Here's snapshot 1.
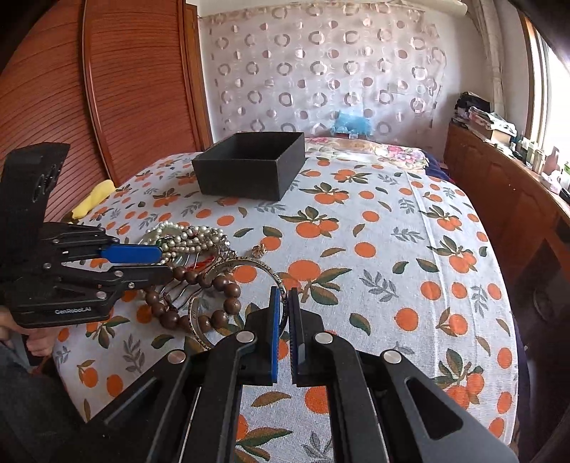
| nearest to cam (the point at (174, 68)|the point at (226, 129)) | point at (174, 68) |
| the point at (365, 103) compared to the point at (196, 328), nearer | point at (196, 328) |
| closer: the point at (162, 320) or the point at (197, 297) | point at (162, 320) |
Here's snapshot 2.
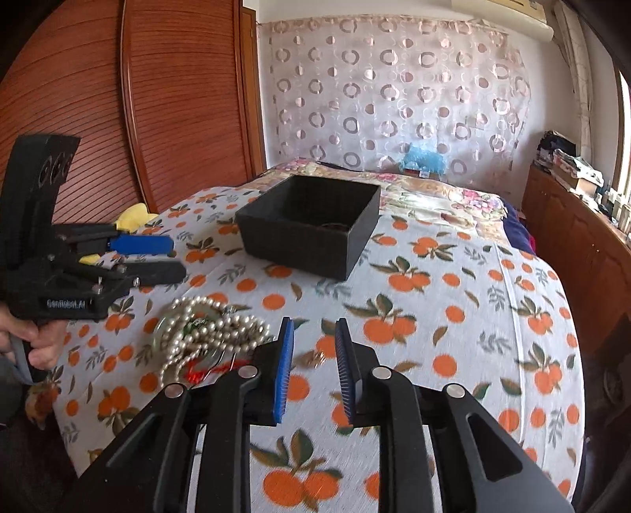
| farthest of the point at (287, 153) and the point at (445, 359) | point at (287, 153) |
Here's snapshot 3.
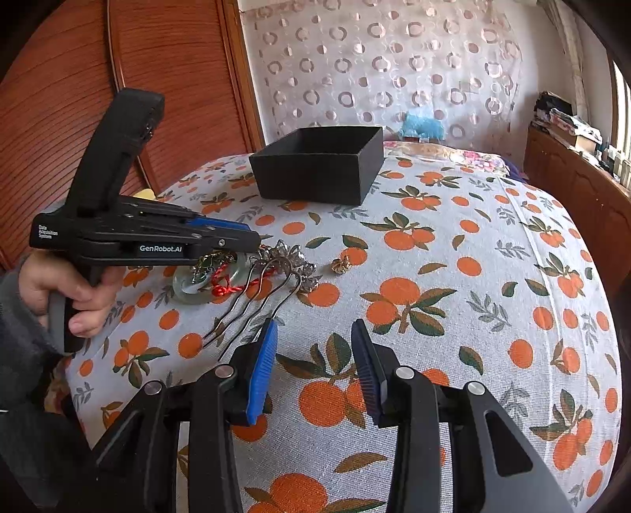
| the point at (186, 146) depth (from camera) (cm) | 91 |
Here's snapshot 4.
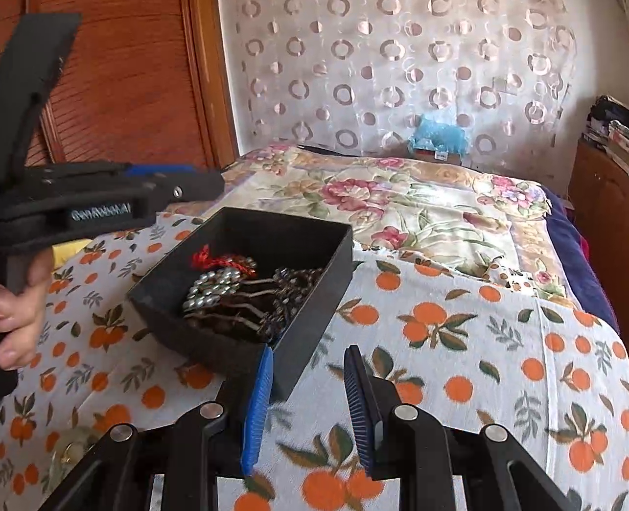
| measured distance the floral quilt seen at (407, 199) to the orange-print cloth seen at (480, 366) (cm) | 89 |
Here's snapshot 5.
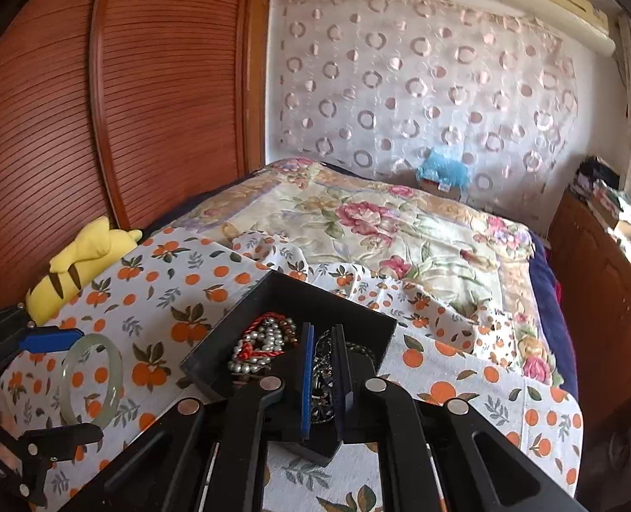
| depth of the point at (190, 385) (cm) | 21 |
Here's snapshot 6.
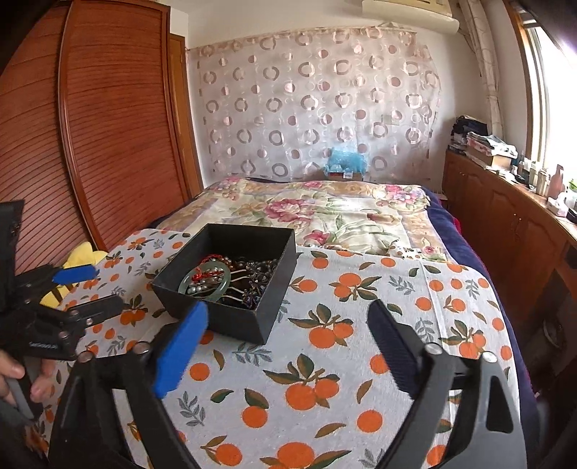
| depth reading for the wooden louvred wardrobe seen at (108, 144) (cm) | 68 |
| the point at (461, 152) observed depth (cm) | 132 |
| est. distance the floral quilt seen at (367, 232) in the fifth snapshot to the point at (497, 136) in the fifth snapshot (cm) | 137 |
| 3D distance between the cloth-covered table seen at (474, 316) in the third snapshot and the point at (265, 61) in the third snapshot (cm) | 249 |
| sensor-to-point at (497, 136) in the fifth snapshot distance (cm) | 137 |
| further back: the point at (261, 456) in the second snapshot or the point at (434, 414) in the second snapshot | point at (261, 456) in the second snapshot |
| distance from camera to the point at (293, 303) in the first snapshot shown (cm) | 10 |
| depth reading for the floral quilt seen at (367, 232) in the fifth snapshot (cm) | 94 |
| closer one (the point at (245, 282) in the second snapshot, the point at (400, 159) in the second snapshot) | point at (245, 282) in the second snapshot |
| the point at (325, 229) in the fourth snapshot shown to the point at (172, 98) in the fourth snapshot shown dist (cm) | 115 |
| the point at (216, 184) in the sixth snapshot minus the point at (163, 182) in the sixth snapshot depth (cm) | 32 |
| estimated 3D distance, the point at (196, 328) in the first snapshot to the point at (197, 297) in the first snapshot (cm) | 3 |
